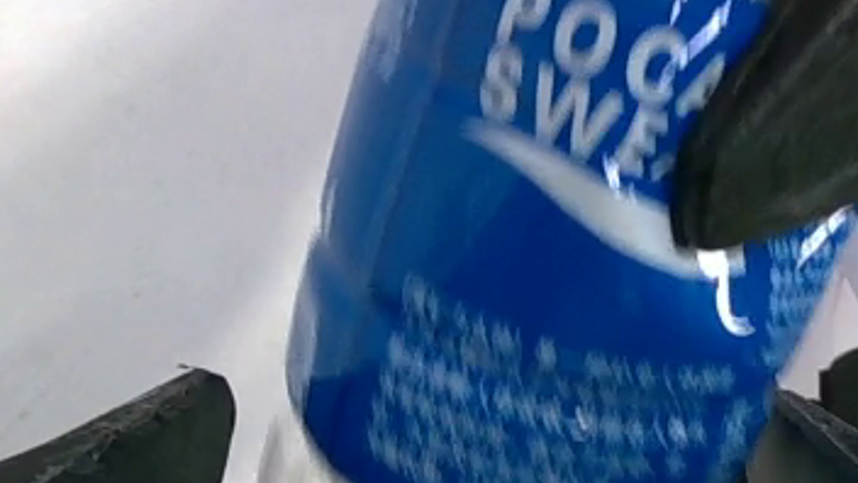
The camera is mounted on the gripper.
As pictured, are the gripper fingers to the right or the left of the blue-labelled bottle at (559, 313)?
left
In a straight line, is the Pocari Sweat bottle at (547, 264) more than 30 mm from where the gripper's fingertips are? Answer yes or no.
yes
